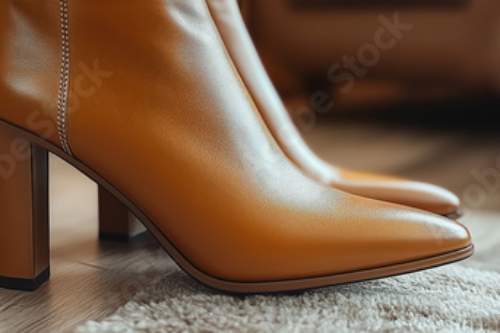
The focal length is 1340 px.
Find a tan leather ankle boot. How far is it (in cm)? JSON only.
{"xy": [148, 100], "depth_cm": 62.3}
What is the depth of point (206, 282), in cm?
60.7
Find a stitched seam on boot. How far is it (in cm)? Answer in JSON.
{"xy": [63, 12], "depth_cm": 63.4}
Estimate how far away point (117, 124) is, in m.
0.62
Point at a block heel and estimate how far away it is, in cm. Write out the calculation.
Position in the image: (16, 203)
Edge pixels: (2, 121), (29, 289)
Apparent size = √((29 - 2)² + (289 - 121)²) = 170 px
Physical size ≈ 8.0 cm
Distance from the camera = focal length × physical size / apparent size = 1340 × 8.0 / 170 = 63.1 cm
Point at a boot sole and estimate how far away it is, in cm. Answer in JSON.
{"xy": [195, 269], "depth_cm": 61.1}
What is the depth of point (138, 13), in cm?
63.0
